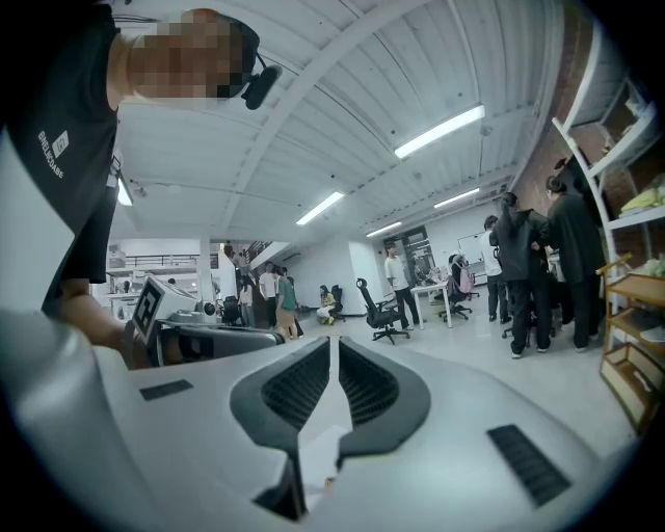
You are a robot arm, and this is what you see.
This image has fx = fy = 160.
Q: Pixel column 456, row 268 or pixel column 360, row 268, farther from camera?
A: pixel column 360, row 268
Q: Where along the depth axis is pixel column 452, row 354, counting from the camera (meters)? No need to be exact.
A: 1.4
Q: Find the depth of pixel column 433, row 263. Report lengths in meters. No need to be exact.
A: 4.7
Q: Determine the additional camera distance of pixel column 349, row 268 over pixel column 273, row 206. Report lengths in meters. No need to be exact.
A: 1.7
Q: How far do you reckon pixel column 349, row 268 is from pixel column 294, row 171 (meters)? No need to be exact.
A: 3.2
